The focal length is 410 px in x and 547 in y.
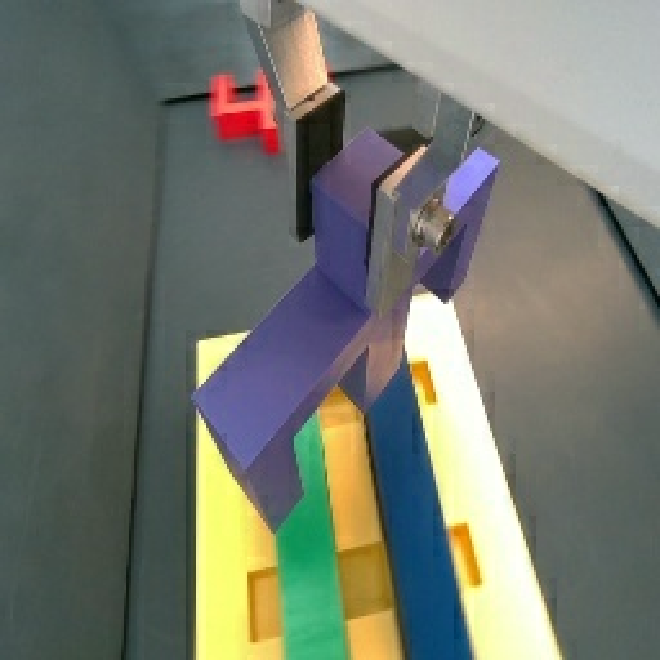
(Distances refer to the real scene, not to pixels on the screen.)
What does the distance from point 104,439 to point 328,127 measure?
0.308m

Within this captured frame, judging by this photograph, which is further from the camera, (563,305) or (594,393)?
(563,305)

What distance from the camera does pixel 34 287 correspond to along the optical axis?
1.143ft

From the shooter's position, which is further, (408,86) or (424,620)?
(408,86)

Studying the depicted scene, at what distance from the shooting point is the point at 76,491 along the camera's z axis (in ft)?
1.043

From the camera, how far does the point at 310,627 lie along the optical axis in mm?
241

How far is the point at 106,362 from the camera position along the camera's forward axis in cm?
37.5

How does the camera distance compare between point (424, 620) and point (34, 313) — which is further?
point (34, 313)

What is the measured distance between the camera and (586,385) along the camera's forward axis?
1.260 ft

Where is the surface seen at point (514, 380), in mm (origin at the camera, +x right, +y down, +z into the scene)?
(186, 34, 389)

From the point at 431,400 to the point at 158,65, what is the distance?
0.522m

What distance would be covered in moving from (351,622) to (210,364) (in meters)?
0.188

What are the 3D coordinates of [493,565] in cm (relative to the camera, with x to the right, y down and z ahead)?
(11.8, 12.0, 27.6)

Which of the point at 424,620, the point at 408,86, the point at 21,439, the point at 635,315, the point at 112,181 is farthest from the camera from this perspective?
the point at 408,86

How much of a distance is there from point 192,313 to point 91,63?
0.283 m

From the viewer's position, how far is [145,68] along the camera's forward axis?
22.64 inches

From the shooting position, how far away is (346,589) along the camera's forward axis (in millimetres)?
288

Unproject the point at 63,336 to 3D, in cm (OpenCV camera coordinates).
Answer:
(-22.8, 0.2, 35.2)

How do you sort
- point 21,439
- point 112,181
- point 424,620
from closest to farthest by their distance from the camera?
point 424,620
point 21,439
point 112,181

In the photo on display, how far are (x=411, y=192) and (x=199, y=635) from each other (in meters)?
0.257

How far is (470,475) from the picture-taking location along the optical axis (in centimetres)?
30.1

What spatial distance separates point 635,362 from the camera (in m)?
0.391

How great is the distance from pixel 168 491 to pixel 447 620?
0.801 ft
